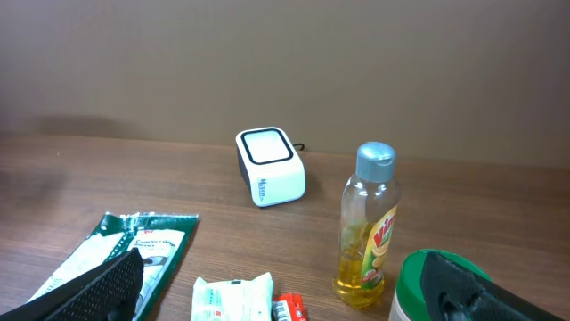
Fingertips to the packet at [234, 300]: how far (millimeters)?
Approx. 205mm.
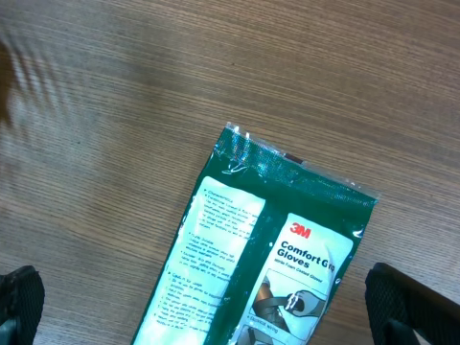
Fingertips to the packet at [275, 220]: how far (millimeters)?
Approx. 156mm.
